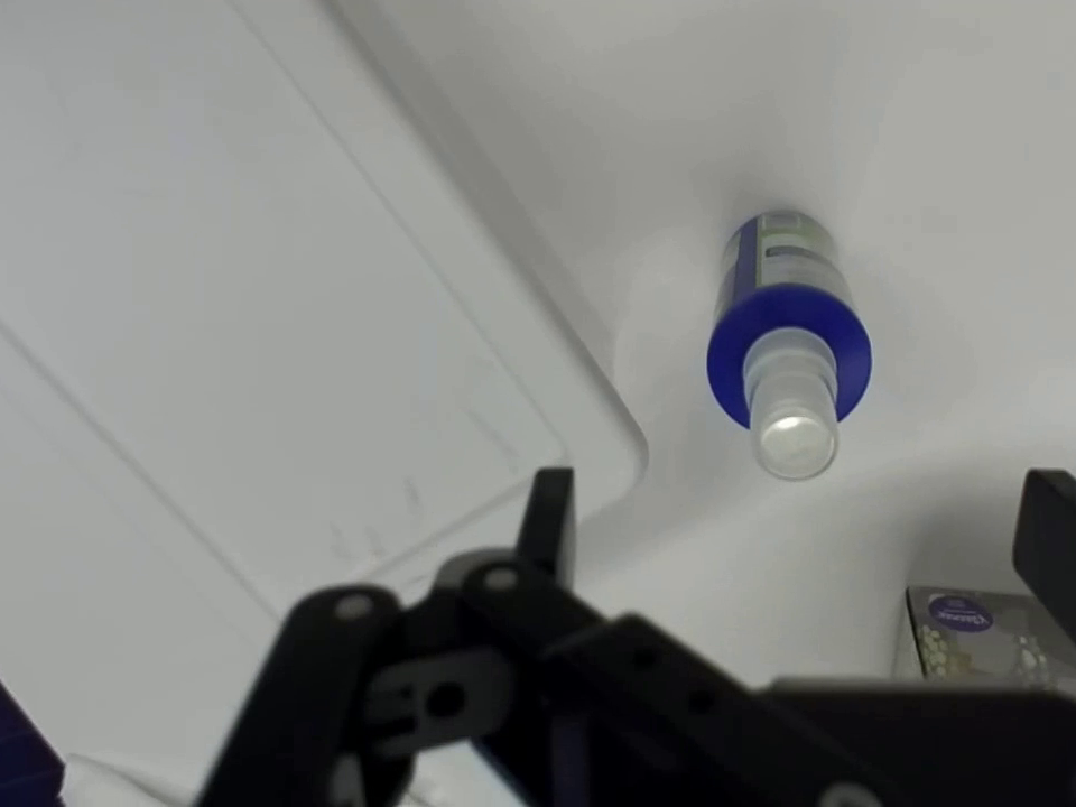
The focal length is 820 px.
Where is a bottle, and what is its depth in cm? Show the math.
Pixel: (791, 351)
Edge pixels: (708, 374), (857, 319)
Size in pixels = sqrt((857 - 708)^2 + (374 - 319)^2) = 159 px
Physical size: about 4.9 cm
Distance = focal length * physical size / size in pixels = 820 * 4.9 / 159 = 25.3 cm
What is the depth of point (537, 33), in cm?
35.5
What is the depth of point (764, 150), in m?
0.363
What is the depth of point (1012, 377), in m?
0.391
